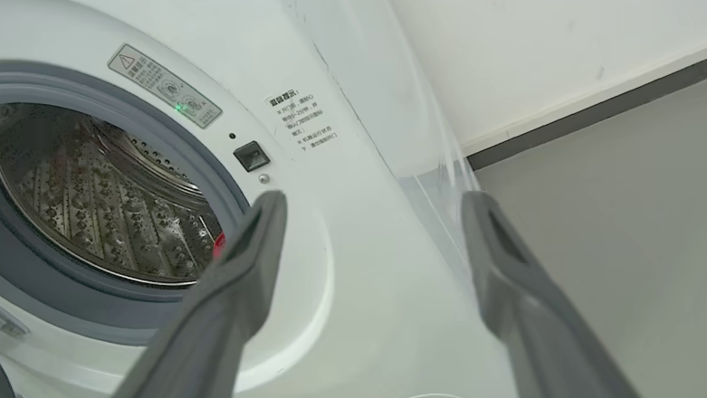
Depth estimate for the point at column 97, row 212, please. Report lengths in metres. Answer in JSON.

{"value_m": 0.759}

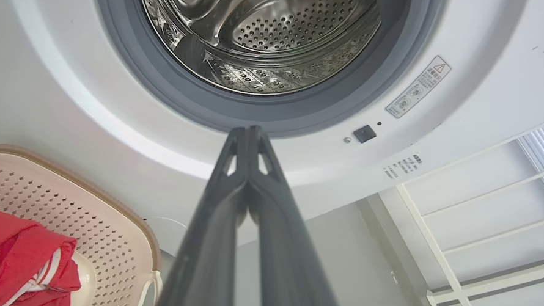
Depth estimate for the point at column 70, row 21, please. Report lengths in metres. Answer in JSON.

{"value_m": 0.299}

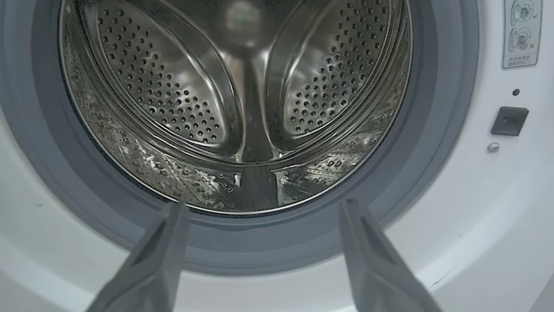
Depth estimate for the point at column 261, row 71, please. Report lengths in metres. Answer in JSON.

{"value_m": 0.677}

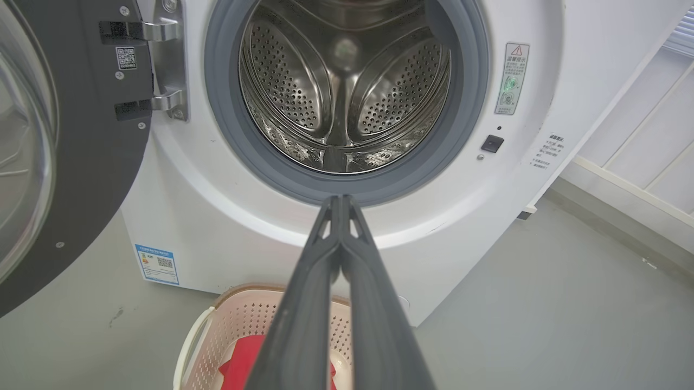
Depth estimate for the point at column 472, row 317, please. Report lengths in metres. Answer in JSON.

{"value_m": 0.706}

